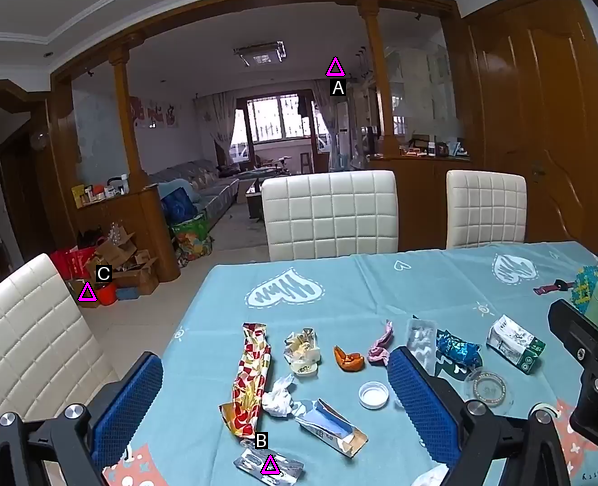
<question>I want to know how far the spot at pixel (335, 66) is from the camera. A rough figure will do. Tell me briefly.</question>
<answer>About 14 ft.</answer>
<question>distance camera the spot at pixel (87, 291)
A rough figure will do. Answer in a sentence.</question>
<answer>The depth is 6 ft.</answer>
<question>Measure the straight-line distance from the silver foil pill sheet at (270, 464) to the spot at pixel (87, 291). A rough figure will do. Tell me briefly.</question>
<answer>About 8 ft.</answer>
